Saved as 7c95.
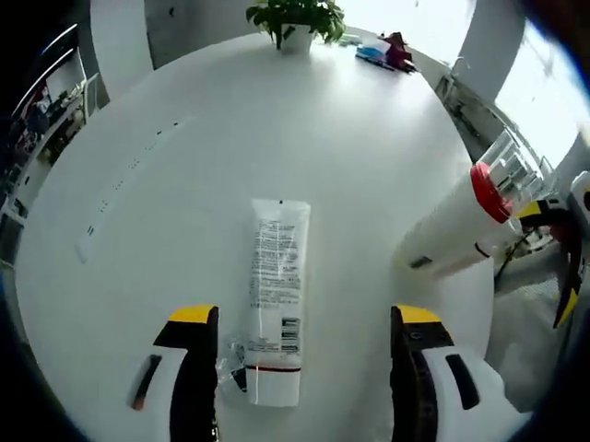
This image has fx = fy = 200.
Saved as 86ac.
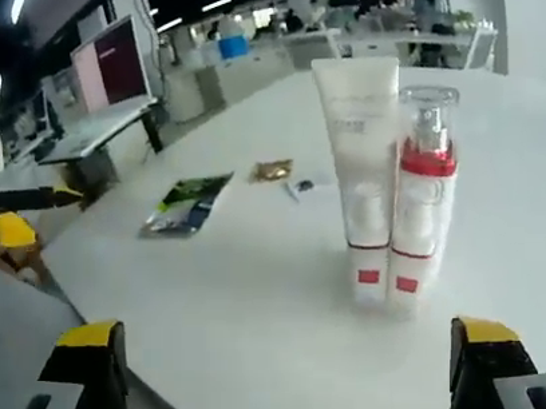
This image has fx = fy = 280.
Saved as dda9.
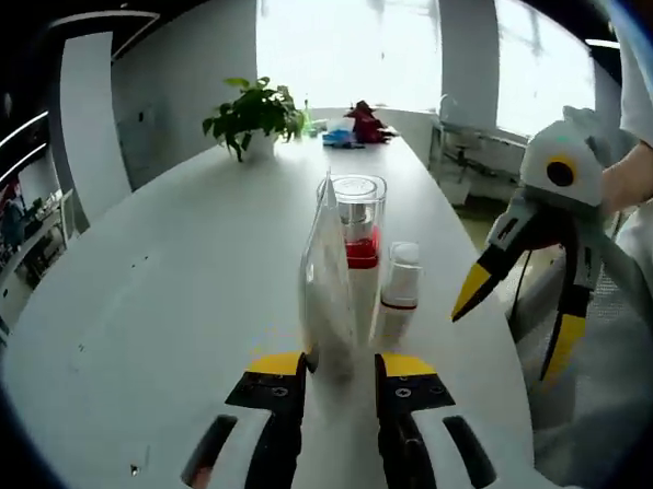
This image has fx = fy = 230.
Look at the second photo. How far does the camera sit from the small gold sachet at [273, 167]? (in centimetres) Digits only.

46.5

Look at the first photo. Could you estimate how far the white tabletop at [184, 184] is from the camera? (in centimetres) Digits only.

20.7

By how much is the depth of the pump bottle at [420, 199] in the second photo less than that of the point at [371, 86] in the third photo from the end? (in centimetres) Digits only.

27.9

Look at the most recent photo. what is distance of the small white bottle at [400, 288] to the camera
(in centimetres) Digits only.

15.1

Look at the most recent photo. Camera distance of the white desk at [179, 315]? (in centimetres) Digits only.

25.2

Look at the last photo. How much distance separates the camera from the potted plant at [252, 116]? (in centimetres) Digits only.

70.7

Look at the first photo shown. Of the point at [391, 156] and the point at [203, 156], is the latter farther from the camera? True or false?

False.

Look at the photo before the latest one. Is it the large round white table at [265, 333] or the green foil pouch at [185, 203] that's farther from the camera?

green foil pouch

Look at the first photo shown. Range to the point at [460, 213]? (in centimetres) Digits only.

9.9

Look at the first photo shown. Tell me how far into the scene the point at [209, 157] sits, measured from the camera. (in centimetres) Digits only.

23.0

